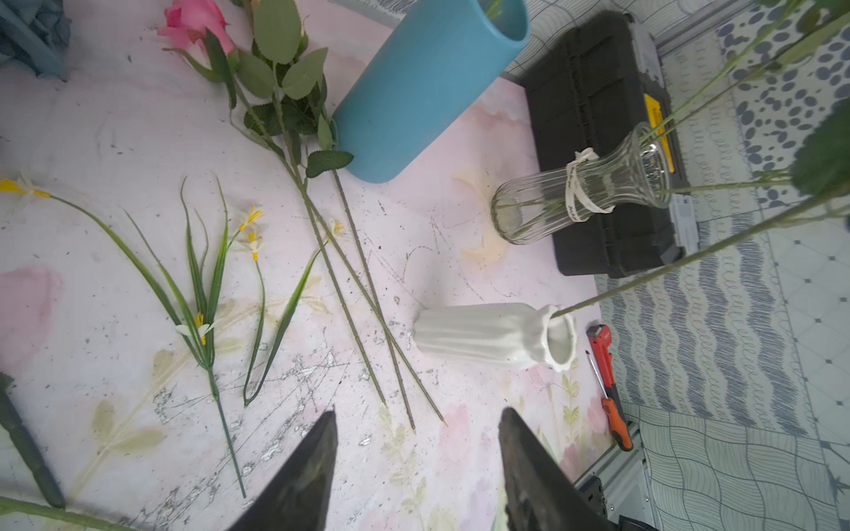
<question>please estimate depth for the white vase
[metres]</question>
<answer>0.256 m</answer>
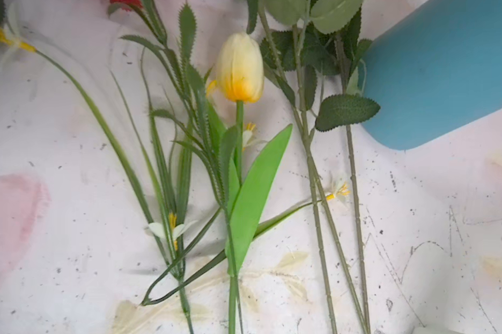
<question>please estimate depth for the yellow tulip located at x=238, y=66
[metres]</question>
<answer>0.246 m</answer>
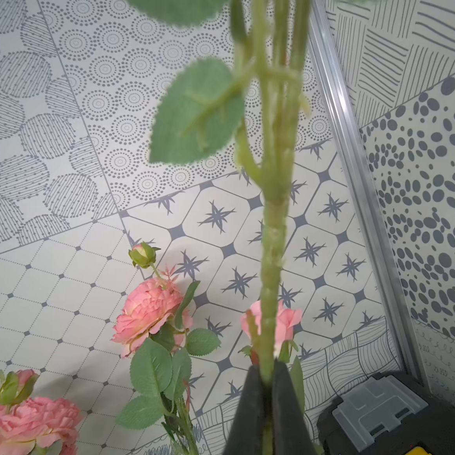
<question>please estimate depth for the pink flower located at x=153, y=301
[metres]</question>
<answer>0.259 m</answer>
